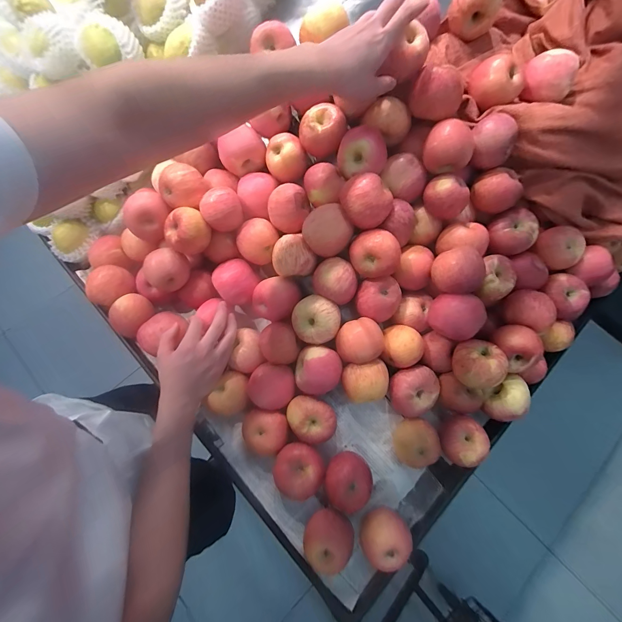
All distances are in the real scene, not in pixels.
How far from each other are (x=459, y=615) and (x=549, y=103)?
115.2 centimetres

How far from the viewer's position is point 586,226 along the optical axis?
0.541m

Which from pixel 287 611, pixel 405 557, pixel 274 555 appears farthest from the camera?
pixel 274 555

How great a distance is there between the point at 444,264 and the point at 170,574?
0.523 m

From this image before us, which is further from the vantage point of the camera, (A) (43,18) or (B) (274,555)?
(B) (274,555)

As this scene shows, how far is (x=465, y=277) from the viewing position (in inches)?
17.15

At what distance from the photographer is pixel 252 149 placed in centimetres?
51.4

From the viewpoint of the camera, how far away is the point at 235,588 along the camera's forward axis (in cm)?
126.2

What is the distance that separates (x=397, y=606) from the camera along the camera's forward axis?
0.903 meters

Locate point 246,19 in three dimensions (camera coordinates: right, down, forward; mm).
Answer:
(-111, -496, 518)

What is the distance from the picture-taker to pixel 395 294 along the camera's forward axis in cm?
48.2

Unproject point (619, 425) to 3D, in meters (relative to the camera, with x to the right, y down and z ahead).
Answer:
(1.467, 0.545, 1.444)

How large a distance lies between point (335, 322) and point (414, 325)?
0.455ft

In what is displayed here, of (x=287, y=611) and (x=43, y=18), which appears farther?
(x=287, y=611)

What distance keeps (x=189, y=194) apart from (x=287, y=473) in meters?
0.460

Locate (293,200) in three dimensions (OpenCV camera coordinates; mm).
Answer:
(-28, -174, 479)

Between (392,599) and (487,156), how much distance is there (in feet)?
3.980

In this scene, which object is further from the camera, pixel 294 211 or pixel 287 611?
pixel 287 611

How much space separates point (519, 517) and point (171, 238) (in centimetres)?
179.0

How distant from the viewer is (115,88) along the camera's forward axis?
0.842 ft

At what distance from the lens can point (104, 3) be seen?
475 millimetres

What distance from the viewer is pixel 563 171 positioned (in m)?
0.502

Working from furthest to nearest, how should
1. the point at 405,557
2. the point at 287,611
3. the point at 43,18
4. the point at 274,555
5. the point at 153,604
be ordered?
the point at 274,555 → the point at 287,611 → the point at 43,18 → the point at 405,557 → the point at 153,604
